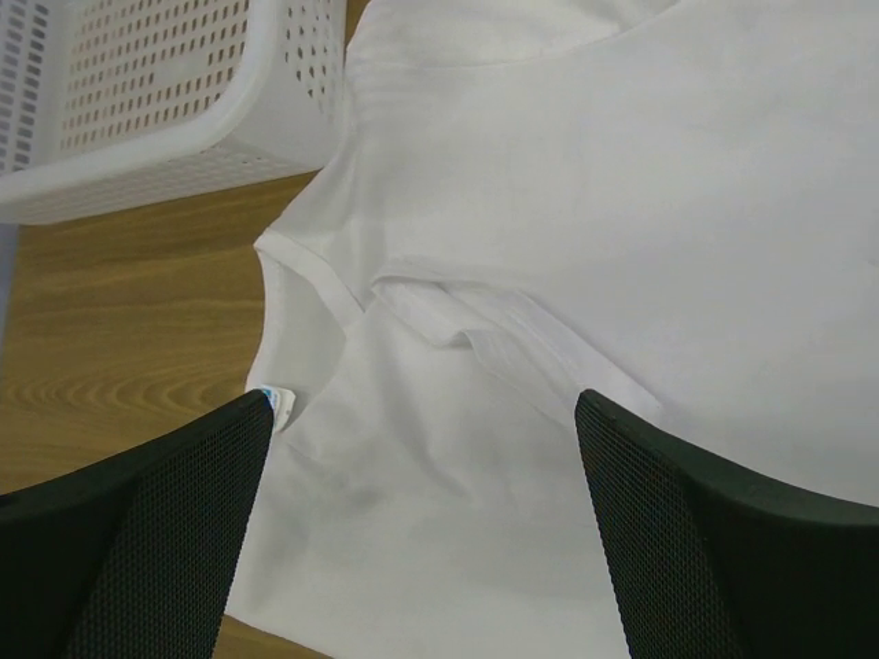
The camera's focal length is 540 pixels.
Moving sideways, through which edge could the white t-shirt at (611,198) leave the frame only after the longer trip: left or right? left
Does dragging the basket at (139,102) rightward take it away from the middle of the image? no
For the part of the basket at (139,102) to be deleted by the crop, which half of the frame should be trimmed off, right or left? left
If someone blew on the white t-shirt at (611,198) from the side facing away from the middle of the photo, which way would it drift in the image, right or left? left
